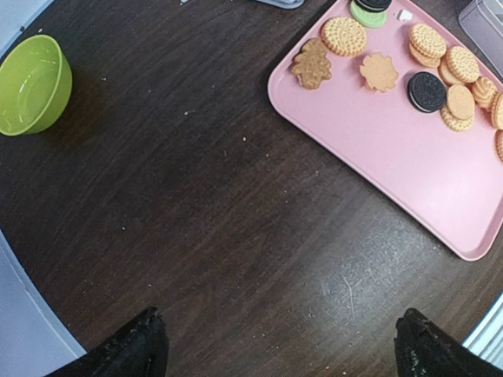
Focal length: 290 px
Q1. right or left: where does the pink tray seen at (446,176) have to go to get to the lime-green bowl seen at (32,85)?
A: left
B: right
A1. A

Q2. Considering only the image's vertical axis, to reach the pink tray seen at (446,176), which way does the lime-green bowl seen at (32,85) need to move?
A: down
B: up
A2. A

